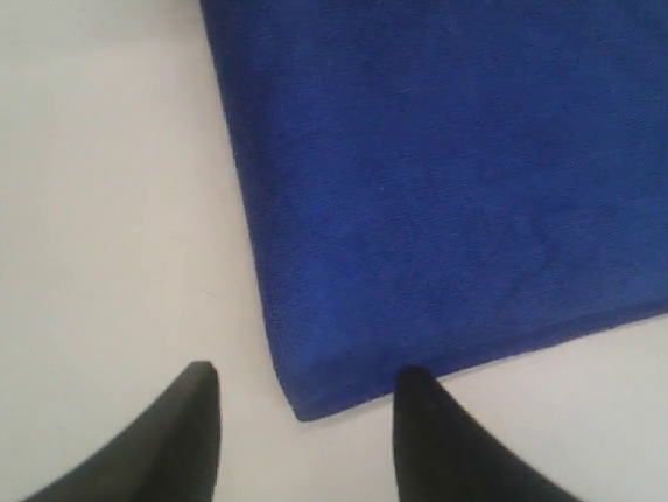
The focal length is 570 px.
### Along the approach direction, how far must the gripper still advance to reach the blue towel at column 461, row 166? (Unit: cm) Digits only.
8.2

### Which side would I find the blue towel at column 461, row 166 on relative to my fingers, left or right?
right

